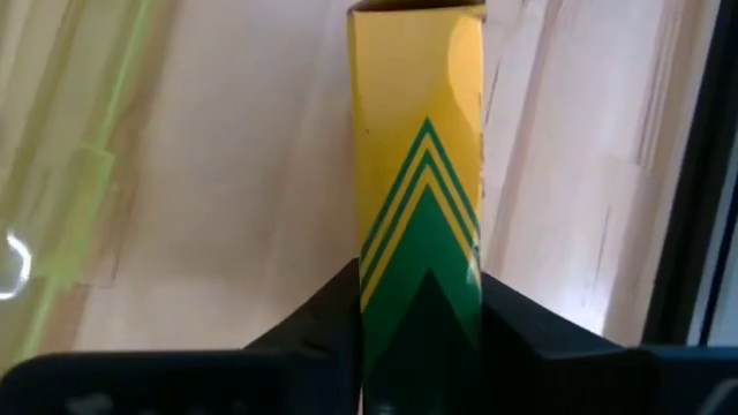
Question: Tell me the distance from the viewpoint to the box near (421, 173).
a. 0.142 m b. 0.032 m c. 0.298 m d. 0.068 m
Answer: d

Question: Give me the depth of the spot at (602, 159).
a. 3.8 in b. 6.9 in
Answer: b

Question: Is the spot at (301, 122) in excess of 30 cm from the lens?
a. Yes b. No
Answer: b

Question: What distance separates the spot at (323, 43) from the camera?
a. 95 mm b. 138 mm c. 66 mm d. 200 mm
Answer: b

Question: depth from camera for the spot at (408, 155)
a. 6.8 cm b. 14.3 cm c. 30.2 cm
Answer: a

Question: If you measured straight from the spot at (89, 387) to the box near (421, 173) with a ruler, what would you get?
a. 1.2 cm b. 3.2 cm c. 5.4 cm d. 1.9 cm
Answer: c

